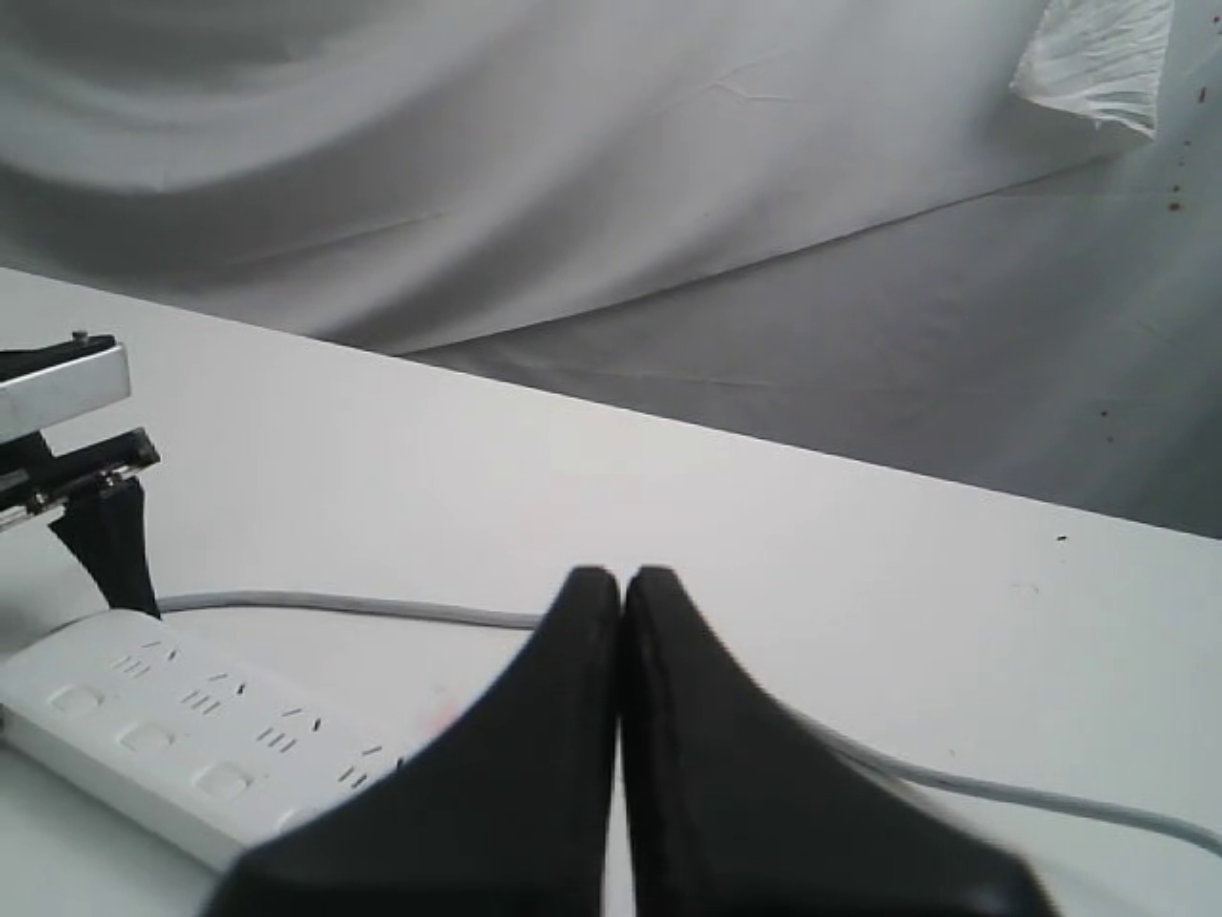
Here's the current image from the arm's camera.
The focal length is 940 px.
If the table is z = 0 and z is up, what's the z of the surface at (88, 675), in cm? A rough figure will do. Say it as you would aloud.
Three centimetres

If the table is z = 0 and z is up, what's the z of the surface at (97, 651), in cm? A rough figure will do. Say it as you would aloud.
Three centimetres

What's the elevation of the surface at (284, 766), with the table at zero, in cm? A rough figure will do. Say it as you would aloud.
Three centimetres

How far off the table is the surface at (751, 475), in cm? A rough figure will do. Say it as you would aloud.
Zero centimetres

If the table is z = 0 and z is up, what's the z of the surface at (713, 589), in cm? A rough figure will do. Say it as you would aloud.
Zero centimetres

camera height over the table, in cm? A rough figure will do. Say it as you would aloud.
Twenty-nine centimetres

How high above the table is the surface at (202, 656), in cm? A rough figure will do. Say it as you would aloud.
Three centimetres

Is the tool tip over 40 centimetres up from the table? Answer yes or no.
No

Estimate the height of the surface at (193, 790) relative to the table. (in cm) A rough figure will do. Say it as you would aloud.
Three centimetres

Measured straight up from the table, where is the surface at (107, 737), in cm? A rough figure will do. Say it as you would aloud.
Three centimetres

